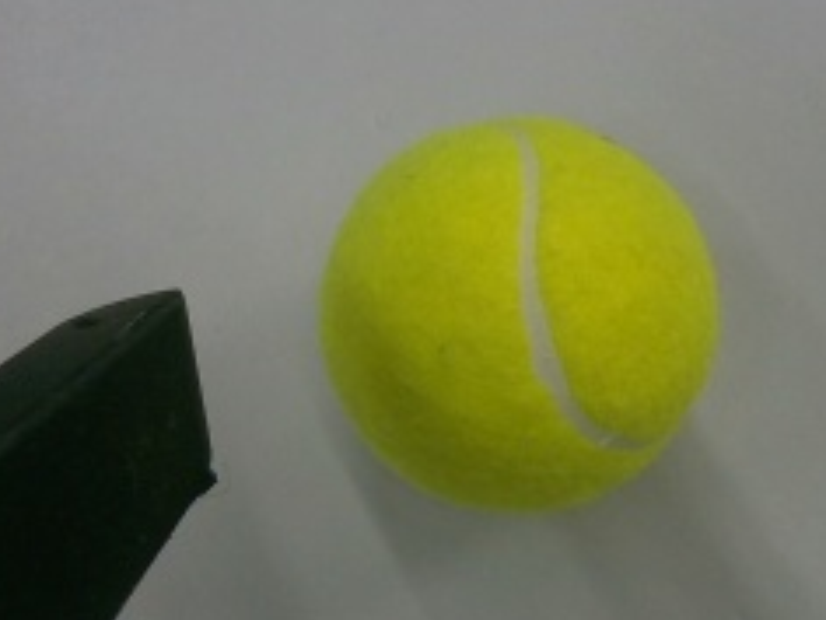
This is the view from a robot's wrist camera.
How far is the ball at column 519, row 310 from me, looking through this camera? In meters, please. About 0.103 meters
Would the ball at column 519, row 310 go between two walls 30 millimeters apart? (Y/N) N
